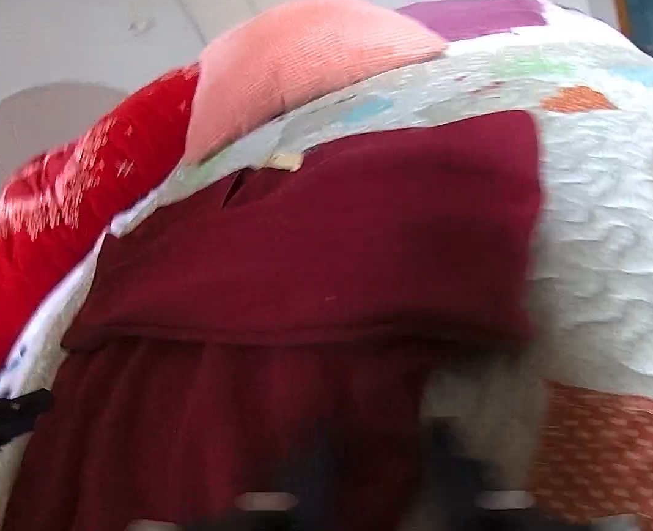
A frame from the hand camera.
**Estimate how far from the lens the spot at pixel (267, 131) is.**
0.492 m

**For this image, determine the depth of the spot at pixel (152, 151).**
0.644 m

**Estimate depth: the spot at pixel (87, 274).**
0.485 m

**What's the distance to the spot at pixel (526, 181) from the camera position?**
0.154 m

**What depth does the camera see the spot at pixel (228, 399) at?**
0.145 m

**Depth to the spot at pixel (617, 319), please.**
0.104 m

